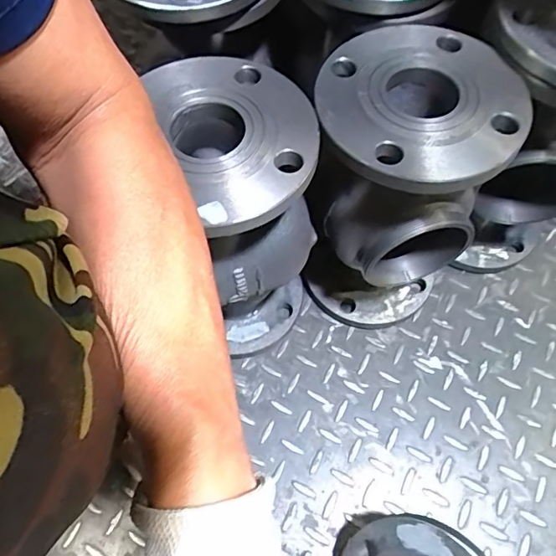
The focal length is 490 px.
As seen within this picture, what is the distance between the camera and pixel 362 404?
1.742 feet

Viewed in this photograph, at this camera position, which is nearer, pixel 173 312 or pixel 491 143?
pixel 173 312

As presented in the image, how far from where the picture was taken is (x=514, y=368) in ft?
1.791

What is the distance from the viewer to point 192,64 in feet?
1.226

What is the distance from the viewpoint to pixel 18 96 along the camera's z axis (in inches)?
7.77

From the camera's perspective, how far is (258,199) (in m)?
0.330

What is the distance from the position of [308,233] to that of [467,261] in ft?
0.833

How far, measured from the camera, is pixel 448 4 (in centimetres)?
39.5

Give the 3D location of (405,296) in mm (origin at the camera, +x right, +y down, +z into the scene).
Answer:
(148, 21, 571)

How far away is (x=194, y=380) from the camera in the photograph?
0.204 m

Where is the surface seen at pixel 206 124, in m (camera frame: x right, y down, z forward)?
(-0.054, -0.116, 0.372)

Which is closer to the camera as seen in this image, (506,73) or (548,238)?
(506,73)

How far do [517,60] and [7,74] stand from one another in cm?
33.6

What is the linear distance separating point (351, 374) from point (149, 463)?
14.91 inches

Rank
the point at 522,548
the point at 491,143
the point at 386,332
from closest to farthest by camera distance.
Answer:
the point at 491,143 < the point at 522,548 < the point at 386,332

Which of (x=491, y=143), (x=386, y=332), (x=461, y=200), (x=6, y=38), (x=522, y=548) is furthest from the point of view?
(x=386, y=332)

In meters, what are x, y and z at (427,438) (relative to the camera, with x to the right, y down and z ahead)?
(0.157, 0.168, 0.515)

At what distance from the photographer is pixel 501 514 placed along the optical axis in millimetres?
479

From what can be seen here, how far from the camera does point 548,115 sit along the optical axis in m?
0.379

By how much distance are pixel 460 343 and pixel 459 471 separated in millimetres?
138

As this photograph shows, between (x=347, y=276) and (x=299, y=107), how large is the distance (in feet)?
0.912

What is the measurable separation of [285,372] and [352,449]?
108 millimetres

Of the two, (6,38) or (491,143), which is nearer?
(6,38)
